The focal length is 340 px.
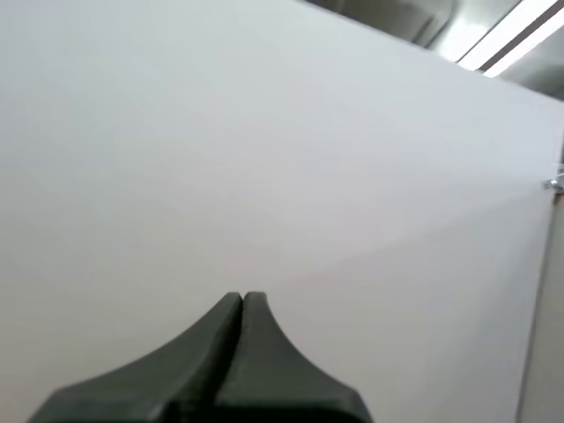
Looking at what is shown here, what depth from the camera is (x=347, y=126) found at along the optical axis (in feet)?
1.775

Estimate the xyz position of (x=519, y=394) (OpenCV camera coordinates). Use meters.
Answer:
(0.350, 0.267, 0.503)

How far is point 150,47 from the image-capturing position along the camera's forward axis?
20.67 inches

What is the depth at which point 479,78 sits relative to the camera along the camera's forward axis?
0.592m

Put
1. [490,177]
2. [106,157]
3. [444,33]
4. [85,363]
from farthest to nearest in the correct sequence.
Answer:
[444,33] → [490,177] → [106,157] → [85,363]

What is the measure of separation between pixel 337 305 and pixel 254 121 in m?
0.303

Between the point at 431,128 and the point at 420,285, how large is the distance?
25.5cm

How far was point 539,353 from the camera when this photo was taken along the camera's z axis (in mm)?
507

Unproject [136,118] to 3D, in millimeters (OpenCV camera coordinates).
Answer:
(-220, -144, 505)

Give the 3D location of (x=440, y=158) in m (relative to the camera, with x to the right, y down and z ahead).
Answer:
(0.253, -0.092, 0.551)

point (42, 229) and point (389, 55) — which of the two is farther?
point (389, 55)

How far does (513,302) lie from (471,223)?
0.446ft

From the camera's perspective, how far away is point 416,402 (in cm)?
48.2

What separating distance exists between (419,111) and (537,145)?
0.709ft

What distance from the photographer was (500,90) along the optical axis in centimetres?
59.3

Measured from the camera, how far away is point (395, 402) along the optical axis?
1.572ft

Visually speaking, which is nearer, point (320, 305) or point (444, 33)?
point (320, 305)

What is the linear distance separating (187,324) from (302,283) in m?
0.170

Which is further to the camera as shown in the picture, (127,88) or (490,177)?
(490,177)

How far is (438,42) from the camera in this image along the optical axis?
1873 mm

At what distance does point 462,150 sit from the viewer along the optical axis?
55.8 centimetres

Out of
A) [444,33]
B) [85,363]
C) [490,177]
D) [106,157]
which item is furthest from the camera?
[444,33]

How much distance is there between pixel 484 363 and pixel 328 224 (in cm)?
31.0
